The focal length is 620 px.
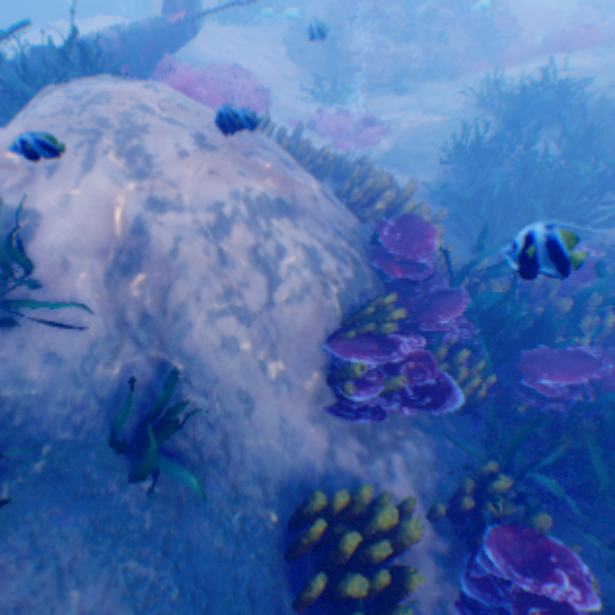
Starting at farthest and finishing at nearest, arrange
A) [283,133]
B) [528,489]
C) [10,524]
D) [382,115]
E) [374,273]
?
[382,115] > [283,133] > [374,273] > [528,489] > [10,524]

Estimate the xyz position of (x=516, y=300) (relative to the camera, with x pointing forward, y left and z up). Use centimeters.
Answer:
(881, -267, 8)

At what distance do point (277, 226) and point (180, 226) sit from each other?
3.80ft

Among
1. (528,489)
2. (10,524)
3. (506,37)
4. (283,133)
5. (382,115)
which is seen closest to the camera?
(10,524)

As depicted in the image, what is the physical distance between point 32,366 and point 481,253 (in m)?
6.17

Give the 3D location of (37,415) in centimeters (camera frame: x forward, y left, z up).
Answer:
(541, 250, -100)

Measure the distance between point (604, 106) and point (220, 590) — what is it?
13.9m

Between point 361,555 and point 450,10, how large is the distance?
20.1 meters

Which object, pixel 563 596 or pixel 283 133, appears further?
pixel 283 133

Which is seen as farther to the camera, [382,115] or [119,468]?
[382,115]

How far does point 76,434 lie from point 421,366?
3.42m

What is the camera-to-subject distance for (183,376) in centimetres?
587

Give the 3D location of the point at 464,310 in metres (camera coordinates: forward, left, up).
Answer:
(8.29, -1.89, -0.05)

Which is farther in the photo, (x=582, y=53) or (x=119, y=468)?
(x=582, y=53)

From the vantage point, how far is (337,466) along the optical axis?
20.6ft

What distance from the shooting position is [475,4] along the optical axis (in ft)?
56.5

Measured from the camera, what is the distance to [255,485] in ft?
18.9

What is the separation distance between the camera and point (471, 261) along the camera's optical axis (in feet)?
29.8

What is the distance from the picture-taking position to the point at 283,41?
2222cm

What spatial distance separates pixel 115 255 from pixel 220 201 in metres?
1.28

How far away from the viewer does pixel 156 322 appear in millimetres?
5910

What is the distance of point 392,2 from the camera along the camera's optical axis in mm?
22087

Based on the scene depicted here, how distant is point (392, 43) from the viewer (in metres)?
20.2
